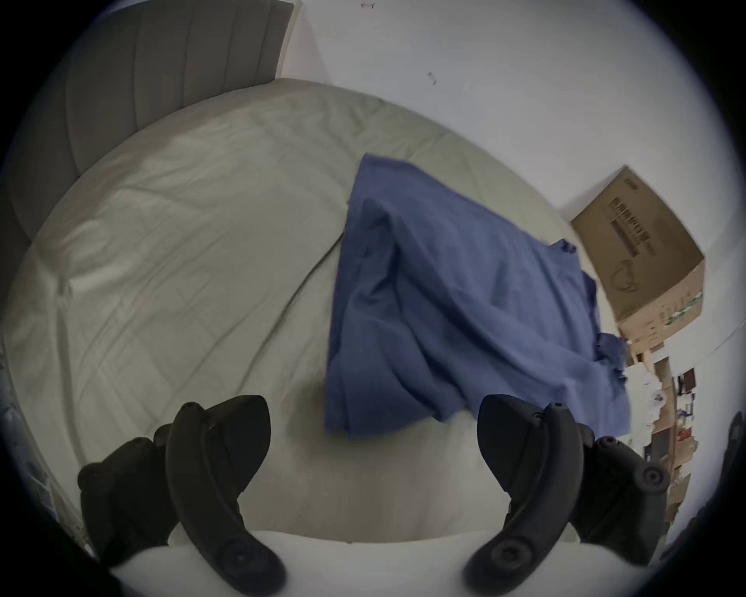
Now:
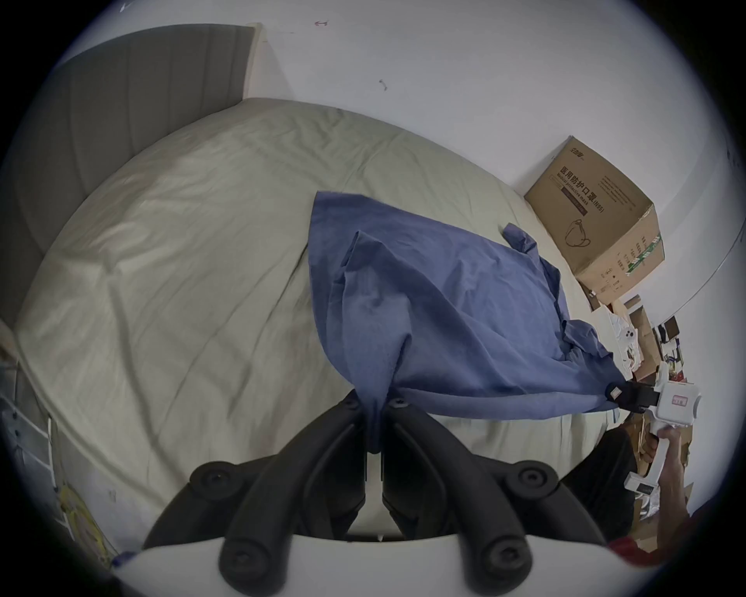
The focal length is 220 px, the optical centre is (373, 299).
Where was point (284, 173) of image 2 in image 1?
[294, 162]
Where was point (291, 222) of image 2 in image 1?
[285, 241]
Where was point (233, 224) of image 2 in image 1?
[199, 237]
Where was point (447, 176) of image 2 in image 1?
[501, 191]
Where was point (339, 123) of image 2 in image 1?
[379, 112]
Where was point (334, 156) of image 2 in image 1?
[367, 147]
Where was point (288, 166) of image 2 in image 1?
[302, 154]
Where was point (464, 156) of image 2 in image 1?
[513, 169]
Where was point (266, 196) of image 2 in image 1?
[259, 194]
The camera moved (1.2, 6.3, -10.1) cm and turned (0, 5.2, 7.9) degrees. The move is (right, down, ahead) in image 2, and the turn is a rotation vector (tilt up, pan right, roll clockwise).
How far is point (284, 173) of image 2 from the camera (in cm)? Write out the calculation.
Match in image 1: (294, 162)
Lens distortion: too large to triangulate
Depth ≈ 31.5 cm
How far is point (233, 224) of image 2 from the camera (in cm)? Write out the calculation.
Match in image 1: (199, 237)
Lens distortion: too large to triangulate
Depth ≈ 22.9 cm
